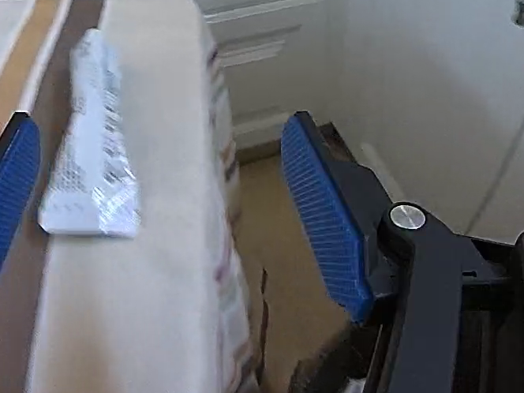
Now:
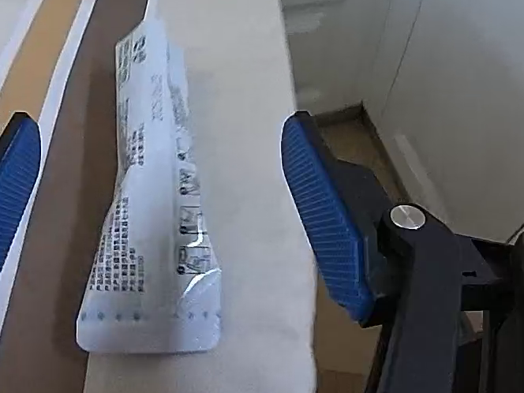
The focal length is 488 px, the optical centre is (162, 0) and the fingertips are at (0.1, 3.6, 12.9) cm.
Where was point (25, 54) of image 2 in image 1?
[7, 71]
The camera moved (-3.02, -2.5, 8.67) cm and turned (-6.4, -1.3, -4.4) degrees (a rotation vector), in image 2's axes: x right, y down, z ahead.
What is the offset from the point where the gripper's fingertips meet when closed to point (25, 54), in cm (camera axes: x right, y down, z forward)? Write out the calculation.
Match in image 1: (7, 71)
Lens distortion: small
Without the rotation = (7, 71) rotated by (6.4, 1.3, 4.4) degrees = (18, 4)
Shift in y = 4 - 54 = -50 px
Pixels from centre = 4 - 0 = 4 px
Depth = (focal length × move down - pixels from centre × move ahead) / shift = (488 × (-2.5) - 4 × 8.67) / (-50) = (-1220 - 34.68) / (-50) = -1254.68 / (-50) = 25.1 cm
Right of the camera ≈ -7.3 cm
Down from the camera ≈ 2.8 cm
Offset = (right, down, depth) - fingertips = (-7.3, 2.8, 25.1) - (0.1, 3.6, 12.9) = (-7.4, -0.8, 12.2) cm
Would the fingertips close on that exact spot? no
